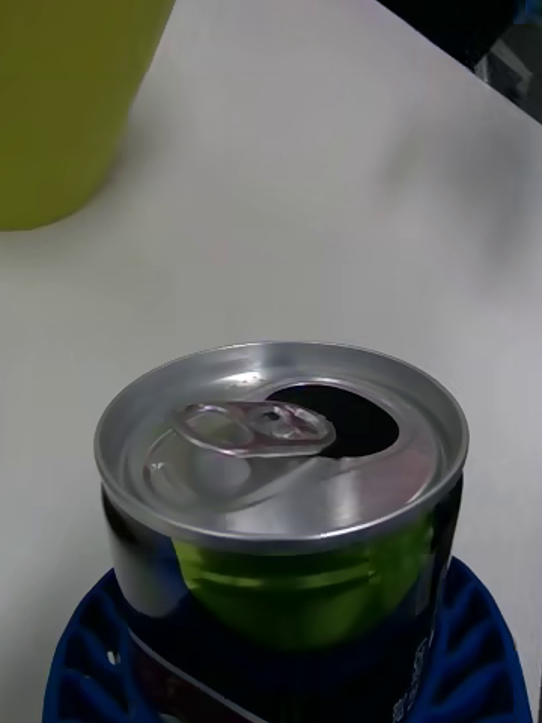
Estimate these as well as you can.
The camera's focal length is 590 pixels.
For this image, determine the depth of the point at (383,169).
About 0.563 m.
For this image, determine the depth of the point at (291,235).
About 0.474 m.
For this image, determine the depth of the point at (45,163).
About 0.328 m.
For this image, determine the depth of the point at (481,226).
About 0.590 m.
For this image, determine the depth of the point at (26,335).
About 0.351 m.
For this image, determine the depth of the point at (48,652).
About 0.286 m.
